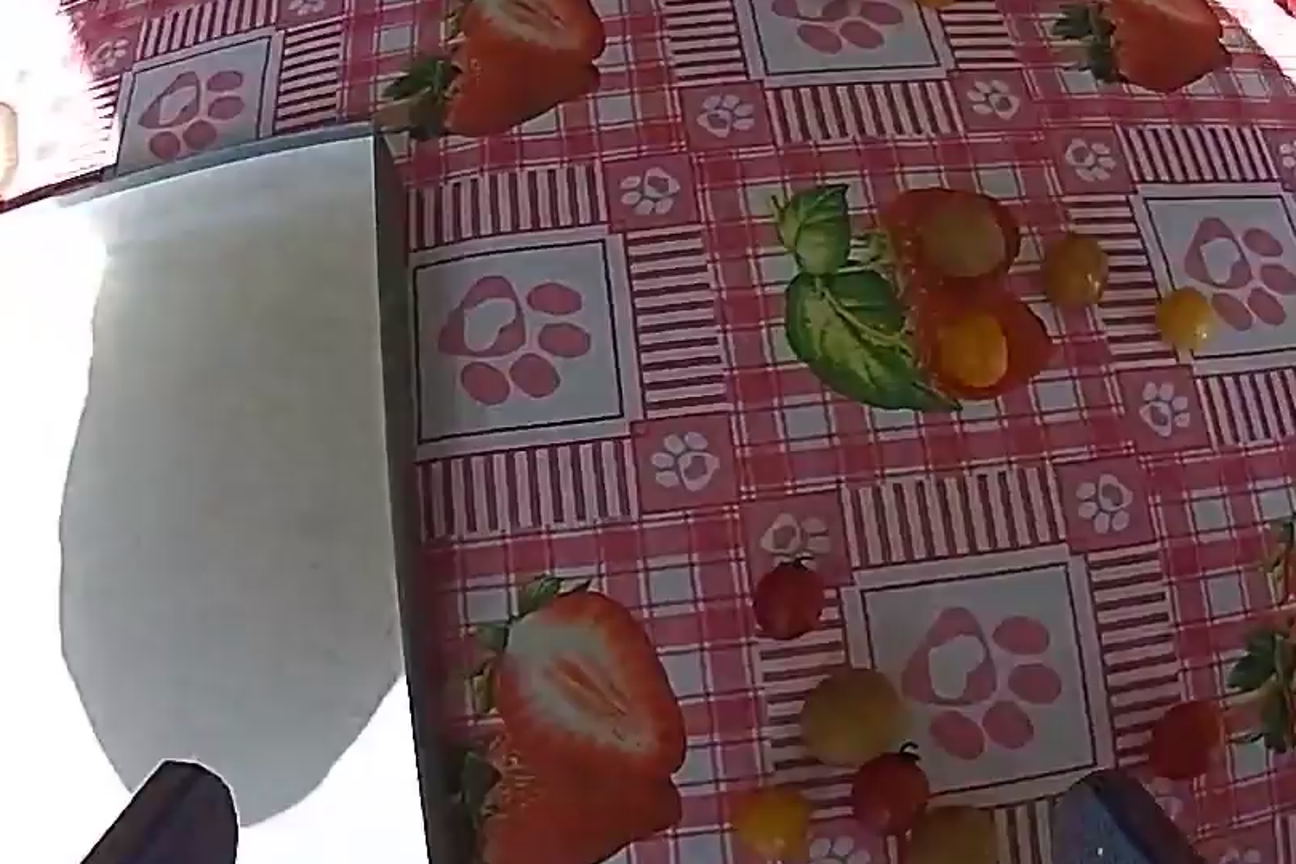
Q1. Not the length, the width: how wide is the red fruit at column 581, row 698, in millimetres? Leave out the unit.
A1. 48

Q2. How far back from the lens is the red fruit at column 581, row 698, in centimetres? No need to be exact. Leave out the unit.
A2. 28

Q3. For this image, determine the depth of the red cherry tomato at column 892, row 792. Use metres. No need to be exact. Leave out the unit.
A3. 0.26

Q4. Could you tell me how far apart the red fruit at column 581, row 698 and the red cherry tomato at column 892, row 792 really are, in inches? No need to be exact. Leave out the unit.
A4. 4

